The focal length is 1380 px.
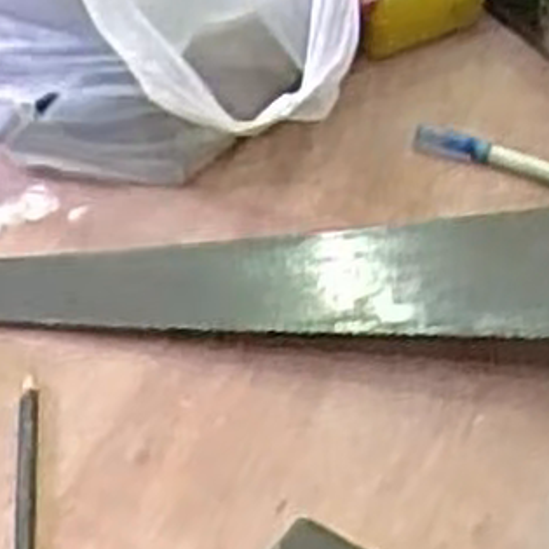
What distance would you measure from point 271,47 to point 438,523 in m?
0.294

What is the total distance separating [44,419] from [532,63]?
16.31 inches

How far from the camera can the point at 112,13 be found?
74.9 centimetres

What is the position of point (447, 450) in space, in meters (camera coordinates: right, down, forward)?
(0.086, 0.088, 0.680)

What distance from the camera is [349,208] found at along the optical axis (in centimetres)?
82.0

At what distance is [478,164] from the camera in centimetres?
82.9

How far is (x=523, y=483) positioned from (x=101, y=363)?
22.2 centimetres

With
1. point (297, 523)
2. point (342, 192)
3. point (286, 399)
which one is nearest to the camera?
point (297, 523)

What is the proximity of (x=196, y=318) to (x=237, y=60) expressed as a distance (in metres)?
0.163

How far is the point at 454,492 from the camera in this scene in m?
0.662

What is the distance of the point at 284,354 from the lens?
71.0 cm

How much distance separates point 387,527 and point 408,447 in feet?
0.165

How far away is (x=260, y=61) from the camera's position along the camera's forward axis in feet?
2.604

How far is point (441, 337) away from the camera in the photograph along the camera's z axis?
707 mm

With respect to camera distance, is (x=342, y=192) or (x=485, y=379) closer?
(x=485, y=379)

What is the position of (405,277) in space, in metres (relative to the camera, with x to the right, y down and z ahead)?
(0.068, 0.002, 0.722)

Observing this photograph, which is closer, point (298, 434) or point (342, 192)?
point (298, 434)

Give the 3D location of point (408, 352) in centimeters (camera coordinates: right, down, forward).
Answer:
(7.0, 4.0, 71.2)

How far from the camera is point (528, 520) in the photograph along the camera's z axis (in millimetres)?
652

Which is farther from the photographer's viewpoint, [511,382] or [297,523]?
[511,382]

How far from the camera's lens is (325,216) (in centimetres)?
81.4

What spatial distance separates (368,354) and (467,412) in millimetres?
59

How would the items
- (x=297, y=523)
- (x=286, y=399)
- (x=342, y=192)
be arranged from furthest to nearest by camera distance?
(x=342, y=192), (x=286, y=399), (x=297, y=523)
